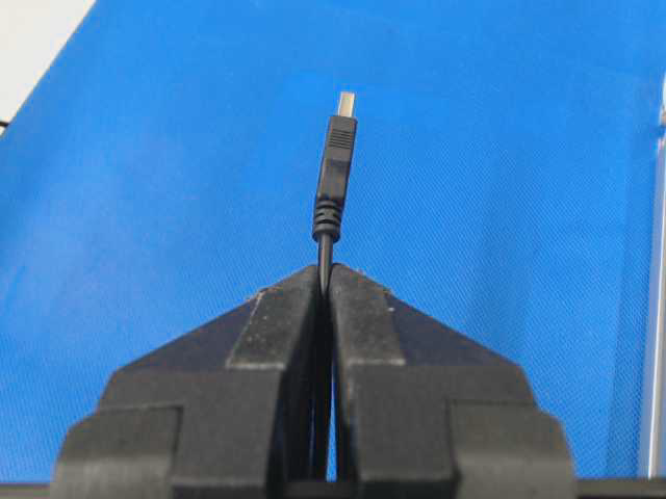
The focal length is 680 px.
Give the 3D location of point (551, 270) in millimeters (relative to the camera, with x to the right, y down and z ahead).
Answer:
(92, 5, 280)

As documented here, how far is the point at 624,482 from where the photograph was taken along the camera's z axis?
7.8 centimetres

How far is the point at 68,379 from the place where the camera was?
269mm

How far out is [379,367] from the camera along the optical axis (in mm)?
84

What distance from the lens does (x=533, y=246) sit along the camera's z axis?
0.285 m

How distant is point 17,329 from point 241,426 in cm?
24.1

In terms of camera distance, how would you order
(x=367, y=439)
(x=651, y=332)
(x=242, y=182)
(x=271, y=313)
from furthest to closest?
(x=242, y=182) > (x=651, y=332) > (x=271, y=313) > (x=367, y=439)

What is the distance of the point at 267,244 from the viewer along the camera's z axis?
0.294m

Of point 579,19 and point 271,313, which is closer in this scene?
point 271,313

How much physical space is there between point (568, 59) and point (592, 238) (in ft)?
0.324

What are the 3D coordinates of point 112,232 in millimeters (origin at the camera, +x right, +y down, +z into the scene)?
(-96, -12, 301)

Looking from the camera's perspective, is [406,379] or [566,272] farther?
[566,272]

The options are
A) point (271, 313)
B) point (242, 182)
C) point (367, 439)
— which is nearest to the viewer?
point (367, 439)

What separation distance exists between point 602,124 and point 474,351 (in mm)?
252

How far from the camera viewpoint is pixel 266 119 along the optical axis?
325mm

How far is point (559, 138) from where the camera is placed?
308 millimetres

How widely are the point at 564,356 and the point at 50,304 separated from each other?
0.694ft

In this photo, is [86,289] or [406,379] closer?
[406,379]

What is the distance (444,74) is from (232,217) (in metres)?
0.125

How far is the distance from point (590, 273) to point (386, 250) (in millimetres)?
84

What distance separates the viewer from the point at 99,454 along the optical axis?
69 mm

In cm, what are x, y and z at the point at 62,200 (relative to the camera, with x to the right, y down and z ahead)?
(-12.2, -2.7, 31.1)

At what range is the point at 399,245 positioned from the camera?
0.290m
